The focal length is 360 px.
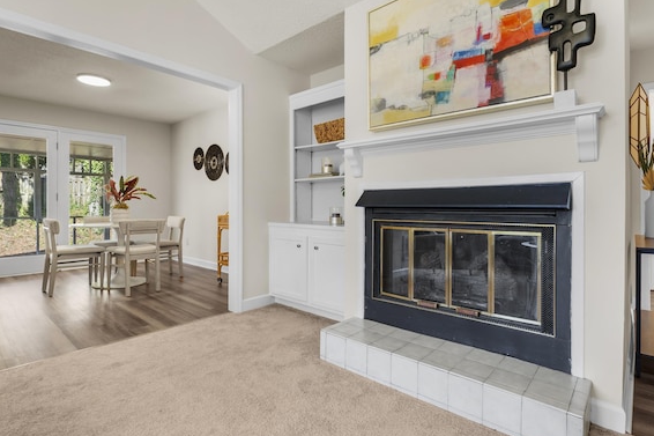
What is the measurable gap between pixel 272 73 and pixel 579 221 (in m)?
3.08

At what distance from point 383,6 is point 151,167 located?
548cm

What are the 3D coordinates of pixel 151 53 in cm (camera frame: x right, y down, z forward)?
(-136, -127, 282)

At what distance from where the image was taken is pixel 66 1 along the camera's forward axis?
2.39 m

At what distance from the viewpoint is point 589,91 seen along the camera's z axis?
5.69ft

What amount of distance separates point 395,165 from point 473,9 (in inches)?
39.8

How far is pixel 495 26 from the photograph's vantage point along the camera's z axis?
198 cm

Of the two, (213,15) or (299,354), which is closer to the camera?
(299,354)

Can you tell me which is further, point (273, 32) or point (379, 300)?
point (273, 32)

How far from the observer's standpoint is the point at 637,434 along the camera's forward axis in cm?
162

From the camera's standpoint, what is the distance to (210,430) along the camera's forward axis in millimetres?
1658

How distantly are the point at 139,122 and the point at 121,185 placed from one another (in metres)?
2.50

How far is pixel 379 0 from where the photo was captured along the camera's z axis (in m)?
2.57

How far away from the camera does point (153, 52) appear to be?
283 cm

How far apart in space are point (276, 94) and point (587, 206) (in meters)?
2.99

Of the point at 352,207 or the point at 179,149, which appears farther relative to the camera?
the point at 179,149

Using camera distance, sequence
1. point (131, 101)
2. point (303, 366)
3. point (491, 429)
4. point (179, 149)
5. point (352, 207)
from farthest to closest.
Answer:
point (179, 149) > point (131, 101) > point (352, 207) > point (303, 366) > point (491, 429)

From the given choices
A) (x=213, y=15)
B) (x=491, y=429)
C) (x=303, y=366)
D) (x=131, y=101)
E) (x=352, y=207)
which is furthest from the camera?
(x=131, y=101)

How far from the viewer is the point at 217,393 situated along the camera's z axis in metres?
1.98

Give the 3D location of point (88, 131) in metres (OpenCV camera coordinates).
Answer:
(-3.87, -1.41, 5.92)

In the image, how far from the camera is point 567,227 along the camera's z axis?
5.81 feet

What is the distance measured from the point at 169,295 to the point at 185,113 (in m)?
3.32

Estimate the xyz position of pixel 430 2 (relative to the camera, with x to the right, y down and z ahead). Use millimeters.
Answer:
(650, -1351, 2254)
